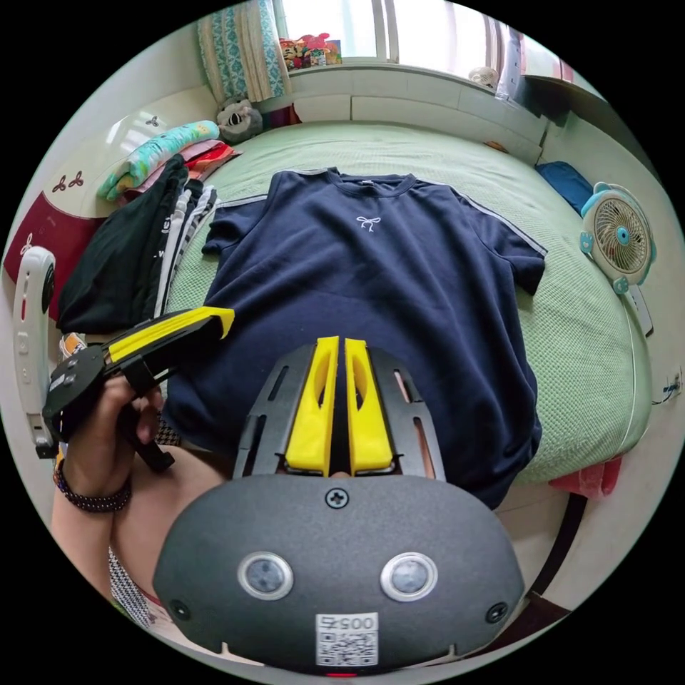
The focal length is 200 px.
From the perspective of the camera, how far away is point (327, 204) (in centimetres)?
33.5

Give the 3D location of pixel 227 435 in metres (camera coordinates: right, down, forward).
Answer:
(-0.156, 0.116, 0.224)

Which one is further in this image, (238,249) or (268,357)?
(238,249)

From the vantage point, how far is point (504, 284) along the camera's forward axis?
0.213 meters

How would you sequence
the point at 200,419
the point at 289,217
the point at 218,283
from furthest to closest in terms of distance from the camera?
the point at 289,217 > the point at 218,283 > the point at 200,419

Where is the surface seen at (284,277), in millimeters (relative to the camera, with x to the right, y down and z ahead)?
(-89, -104, 273)

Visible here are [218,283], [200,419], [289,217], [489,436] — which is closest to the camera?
[489,436]

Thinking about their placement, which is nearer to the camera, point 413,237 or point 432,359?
point 432,359

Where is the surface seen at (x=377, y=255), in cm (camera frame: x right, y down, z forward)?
(4.7, -13.7, 27.5)

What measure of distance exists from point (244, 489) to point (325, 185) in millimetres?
520

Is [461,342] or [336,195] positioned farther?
[336,195]

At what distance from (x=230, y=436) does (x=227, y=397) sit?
2.08 inches

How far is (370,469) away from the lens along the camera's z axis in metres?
0.061

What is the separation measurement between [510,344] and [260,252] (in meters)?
0.390

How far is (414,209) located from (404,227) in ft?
0.242

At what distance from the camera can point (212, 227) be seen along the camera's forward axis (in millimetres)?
315

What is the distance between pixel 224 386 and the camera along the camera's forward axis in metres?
0.234

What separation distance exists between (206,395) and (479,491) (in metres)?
0.377

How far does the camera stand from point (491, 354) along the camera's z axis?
0.201 metres

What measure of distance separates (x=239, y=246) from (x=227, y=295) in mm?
104

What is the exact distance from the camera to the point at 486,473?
16.7cm

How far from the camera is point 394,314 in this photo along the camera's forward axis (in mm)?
243

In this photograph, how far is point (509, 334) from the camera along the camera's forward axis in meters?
0.201
